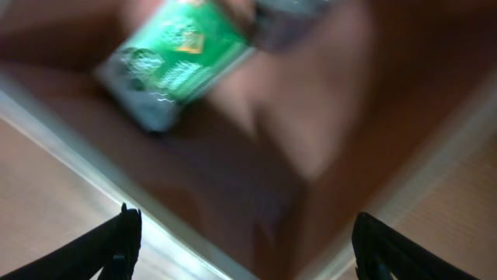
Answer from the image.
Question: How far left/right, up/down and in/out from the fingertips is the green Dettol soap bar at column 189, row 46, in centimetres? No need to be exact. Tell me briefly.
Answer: The move is 4 cm left, 6 cm up and 10 cm forward.

